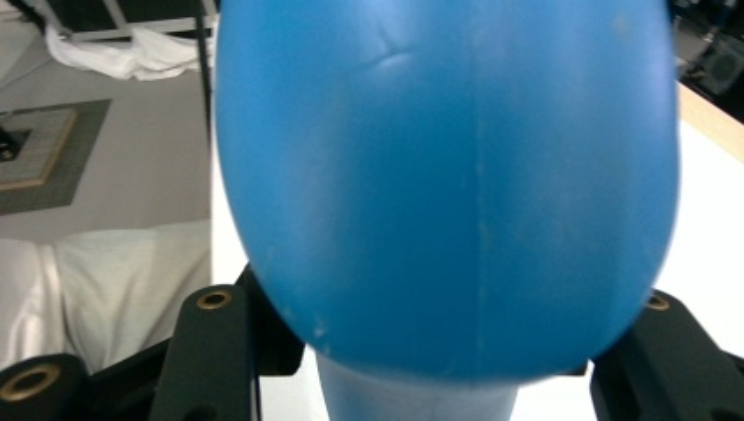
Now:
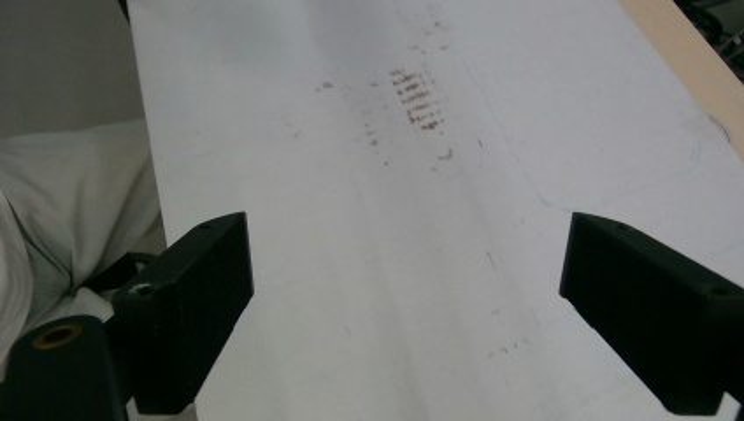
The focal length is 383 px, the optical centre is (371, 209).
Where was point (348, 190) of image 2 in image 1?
hidden
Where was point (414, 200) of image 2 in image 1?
hidden
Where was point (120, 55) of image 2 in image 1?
[187, 179]
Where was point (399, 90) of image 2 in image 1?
hidden
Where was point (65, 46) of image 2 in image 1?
[144, 172]
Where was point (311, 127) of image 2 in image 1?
hidden
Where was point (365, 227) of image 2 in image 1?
hidden
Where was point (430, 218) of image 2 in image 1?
hidden
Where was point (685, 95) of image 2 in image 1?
out of view
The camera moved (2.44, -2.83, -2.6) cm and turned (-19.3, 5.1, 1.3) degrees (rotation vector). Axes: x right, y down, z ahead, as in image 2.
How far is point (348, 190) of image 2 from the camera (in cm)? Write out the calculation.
In image 1: hidden, so can't triangulate
Depth ≈ 31.9 cm
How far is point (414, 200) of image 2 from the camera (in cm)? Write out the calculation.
In image 1: hidden, so can't triangulate
Depth ≈ 31.9 cm
